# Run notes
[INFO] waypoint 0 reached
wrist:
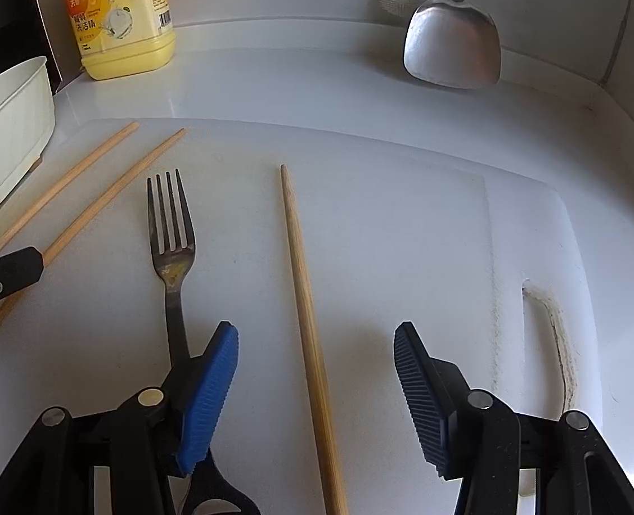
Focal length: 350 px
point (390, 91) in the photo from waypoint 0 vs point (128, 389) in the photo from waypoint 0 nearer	point (128, 389) in the photo from waypoint 0
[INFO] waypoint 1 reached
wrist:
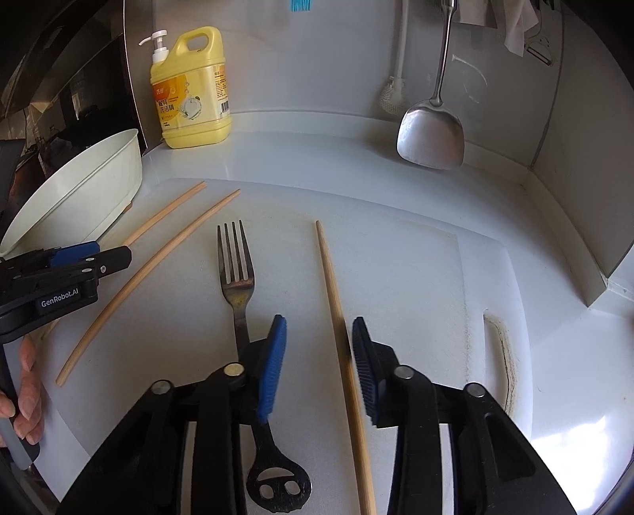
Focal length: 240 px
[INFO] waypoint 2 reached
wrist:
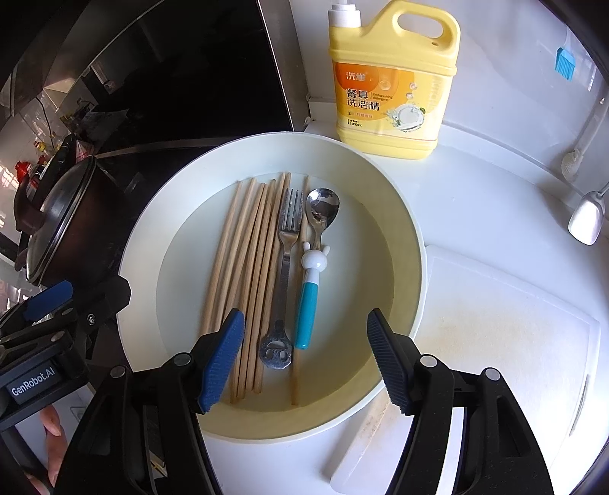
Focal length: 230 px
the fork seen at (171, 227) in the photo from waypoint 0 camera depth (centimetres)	16.4
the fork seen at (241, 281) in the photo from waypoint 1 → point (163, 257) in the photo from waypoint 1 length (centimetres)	7.8
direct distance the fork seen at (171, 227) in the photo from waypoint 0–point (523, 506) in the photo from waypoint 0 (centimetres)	19.9
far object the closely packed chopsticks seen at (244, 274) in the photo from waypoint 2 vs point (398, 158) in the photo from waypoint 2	point (398, 158) in the photo from waypoint 2
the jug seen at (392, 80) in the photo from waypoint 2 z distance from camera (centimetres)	17.8
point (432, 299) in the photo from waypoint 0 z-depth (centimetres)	14.1
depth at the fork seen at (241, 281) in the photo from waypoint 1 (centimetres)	15.0
